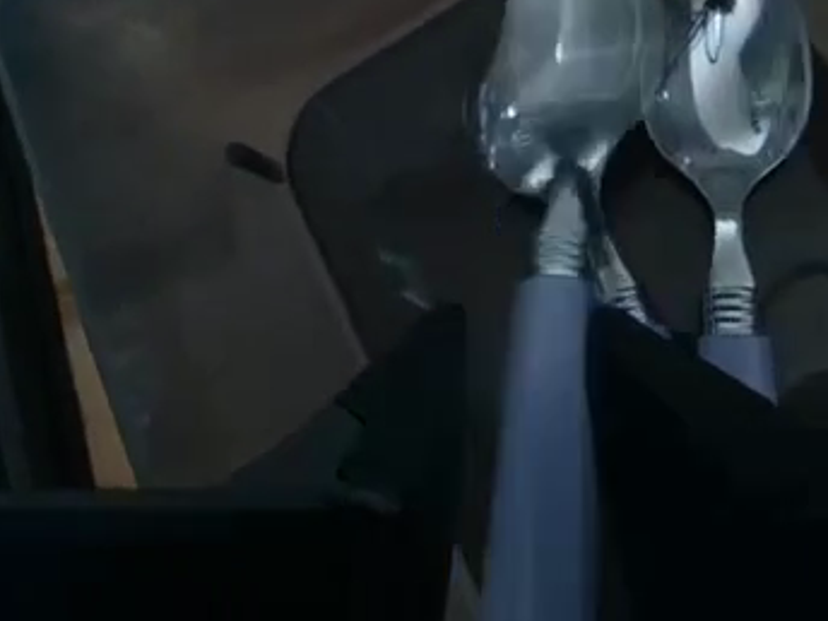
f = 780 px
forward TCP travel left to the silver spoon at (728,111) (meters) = 0.05
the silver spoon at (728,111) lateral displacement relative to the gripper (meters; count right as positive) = 0.04
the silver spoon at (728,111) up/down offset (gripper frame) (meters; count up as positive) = 0.02
